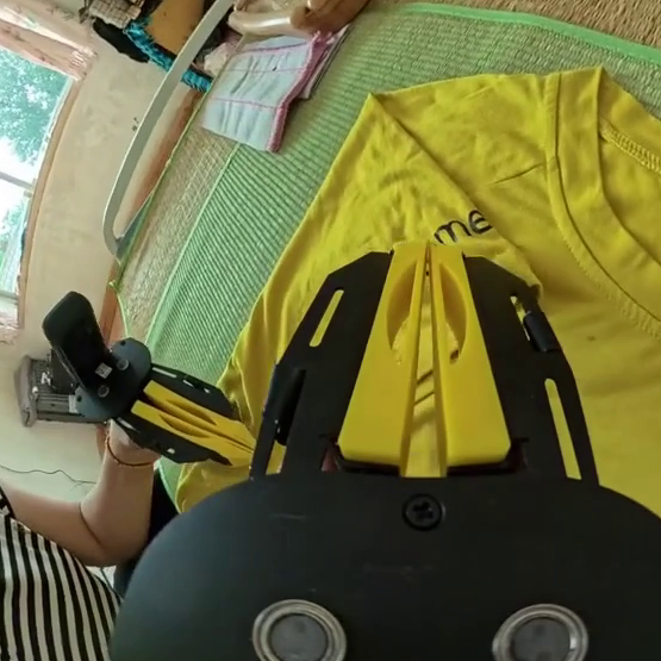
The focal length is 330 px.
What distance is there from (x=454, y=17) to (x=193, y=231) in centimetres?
54.1

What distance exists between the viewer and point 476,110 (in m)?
0.21

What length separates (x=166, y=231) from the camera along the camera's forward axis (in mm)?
705

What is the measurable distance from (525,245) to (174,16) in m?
2.54

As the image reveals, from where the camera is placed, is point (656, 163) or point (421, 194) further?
point (421, 194)

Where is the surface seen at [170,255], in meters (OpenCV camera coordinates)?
(-0.336, -0.137, 0.660)

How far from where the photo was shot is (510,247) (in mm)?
192

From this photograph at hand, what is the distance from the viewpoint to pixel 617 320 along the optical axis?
155mm

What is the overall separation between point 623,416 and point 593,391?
0.03m

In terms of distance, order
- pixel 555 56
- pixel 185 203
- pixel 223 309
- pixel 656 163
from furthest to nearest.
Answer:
pixel 185 203
pixel 223 309
pixel 555 56
pixel 656 163

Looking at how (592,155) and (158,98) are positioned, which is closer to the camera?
(592,155)

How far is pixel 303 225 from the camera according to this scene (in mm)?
342

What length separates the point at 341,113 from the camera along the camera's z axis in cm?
34.4

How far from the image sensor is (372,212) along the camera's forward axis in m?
0.28

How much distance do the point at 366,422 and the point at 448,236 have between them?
0.19m

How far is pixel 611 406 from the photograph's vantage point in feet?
0.53

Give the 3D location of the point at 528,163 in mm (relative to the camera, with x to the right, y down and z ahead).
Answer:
(139, -117, 188)

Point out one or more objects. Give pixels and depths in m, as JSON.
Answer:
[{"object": "pink-edged cloth", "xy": [260, 91], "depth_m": 0.470}]
